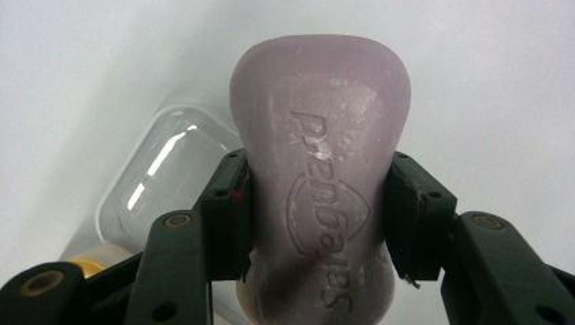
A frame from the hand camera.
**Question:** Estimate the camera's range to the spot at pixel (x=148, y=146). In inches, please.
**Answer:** 6.7 in.

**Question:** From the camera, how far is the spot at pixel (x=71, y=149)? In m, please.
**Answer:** 0.175 m.

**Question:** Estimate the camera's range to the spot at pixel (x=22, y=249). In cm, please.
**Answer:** 18.5 cm.

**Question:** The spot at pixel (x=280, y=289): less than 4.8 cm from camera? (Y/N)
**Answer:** N.

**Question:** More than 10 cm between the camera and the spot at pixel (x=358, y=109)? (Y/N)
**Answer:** N.

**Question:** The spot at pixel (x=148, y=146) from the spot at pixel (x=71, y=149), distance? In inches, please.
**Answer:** 1.9 in.

